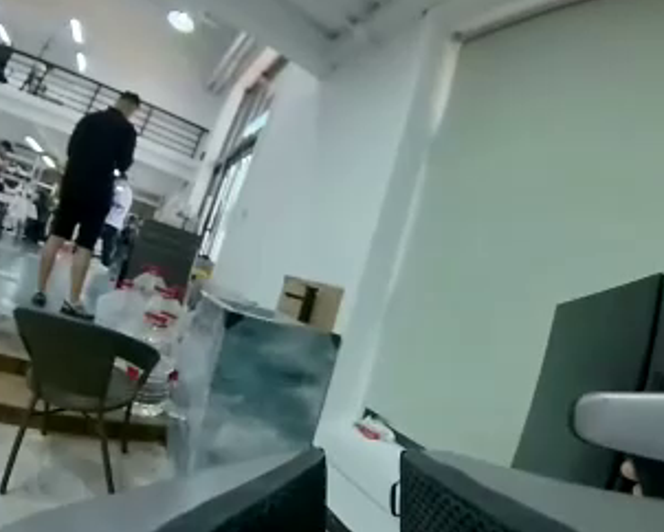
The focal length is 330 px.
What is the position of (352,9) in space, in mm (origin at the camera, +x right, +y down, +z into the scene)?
(118, -1812, 2034)

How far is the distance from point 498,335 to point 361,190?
946 millimetres

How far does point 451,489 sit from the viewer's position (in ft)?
0.228

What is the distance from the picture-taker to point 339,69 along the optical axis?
7.581 ft

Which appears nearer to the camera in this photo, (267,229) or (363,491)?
(363,491)

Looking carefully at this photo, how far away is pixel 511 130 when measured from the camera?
125.7cm

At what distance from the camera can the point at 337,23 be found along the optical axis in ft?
7.235

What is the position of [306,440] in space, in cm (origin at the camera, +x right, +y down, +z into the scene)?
(-12.0, 76.6, 134.8)

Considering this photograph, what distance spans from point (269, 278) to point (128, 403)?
4.027 feet

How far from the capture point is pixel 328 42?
7.785 feet

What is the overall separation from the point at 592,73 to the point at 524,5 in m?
0.609

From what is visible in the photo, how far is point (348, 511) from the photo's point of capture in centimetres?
112.0

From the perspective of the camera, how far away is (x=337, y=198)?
179.2 cm

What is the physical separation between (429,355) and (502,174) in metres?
0.807

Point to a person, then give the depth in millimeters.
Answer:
(104, 205), 2150 millimeters

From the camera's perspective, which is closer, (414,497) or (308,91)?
(414,497)

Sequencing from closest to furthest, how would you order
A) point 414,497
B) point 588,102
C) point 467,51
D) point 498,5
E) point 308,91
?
point 414,497 → point 588,102 → point 498,5 → point 467,51 → point 308,91

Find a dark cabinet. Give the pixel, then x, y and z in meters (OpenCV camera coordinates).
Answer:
[640, 370], at (0.299, 0.099, 0.237)

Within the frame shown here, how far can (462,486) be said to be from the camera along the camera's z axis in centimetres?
6.9
